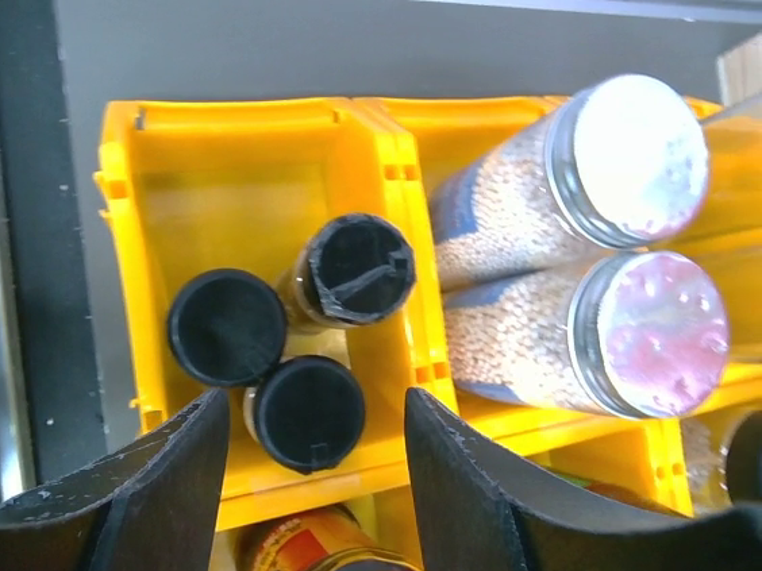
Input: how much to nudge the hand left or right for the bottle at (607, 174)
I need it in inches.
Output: 3.7 inches to the right
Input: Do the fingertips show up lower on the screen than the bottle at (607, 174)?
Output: yes
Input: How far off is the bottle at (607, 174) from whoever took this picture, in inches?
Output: 6.7 inches
